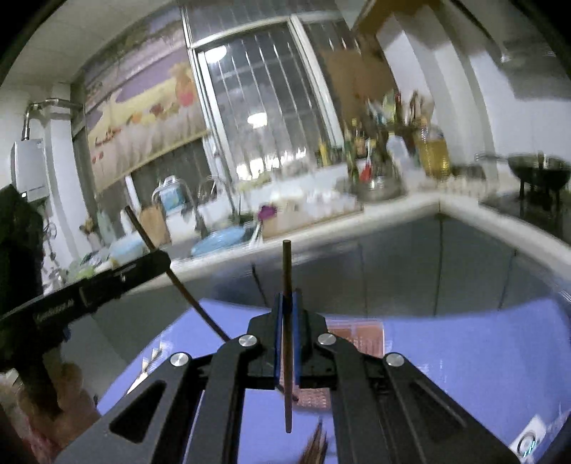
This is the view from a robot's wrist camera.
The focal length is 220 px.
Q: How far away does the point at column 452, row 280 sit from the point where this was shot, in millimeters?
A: 702
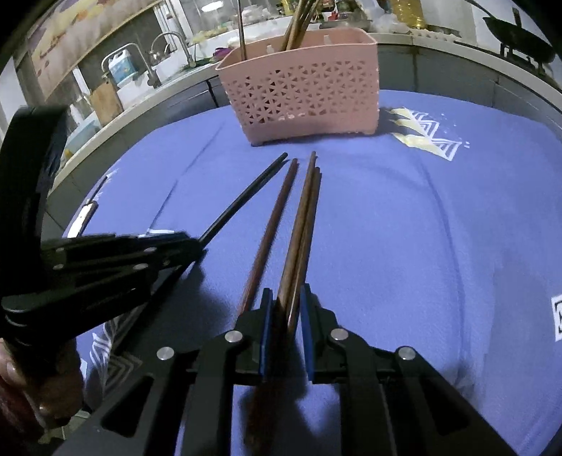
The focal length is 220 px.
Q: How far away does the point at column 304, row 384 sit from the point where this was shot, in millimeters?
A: 93
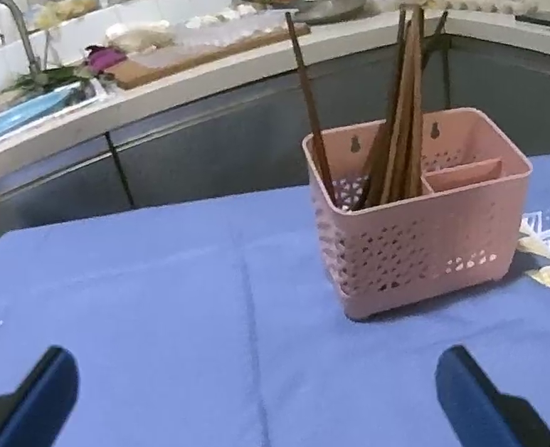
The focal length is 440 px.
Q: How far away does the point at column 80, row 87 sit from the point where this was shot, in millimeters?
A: 846
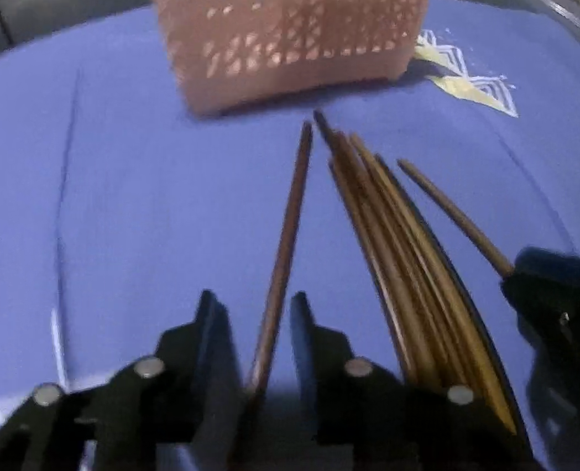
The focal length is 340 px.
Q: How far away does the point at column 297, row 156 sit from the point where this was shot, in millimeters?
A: 169
